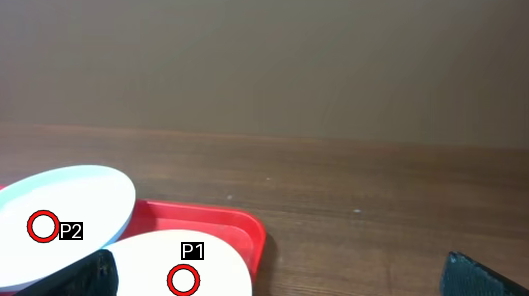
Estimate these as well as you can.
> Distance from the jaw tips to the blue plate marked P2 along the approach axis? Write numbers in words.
Twenty-three centimetres
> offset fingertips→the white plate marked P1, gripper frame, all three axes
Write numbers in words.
Left nine centimetres, then down eighteen centimetres, then forward sixteen centimetres
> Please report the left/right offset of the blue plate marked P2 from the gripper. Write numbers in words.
Left twenty-seven centimetres
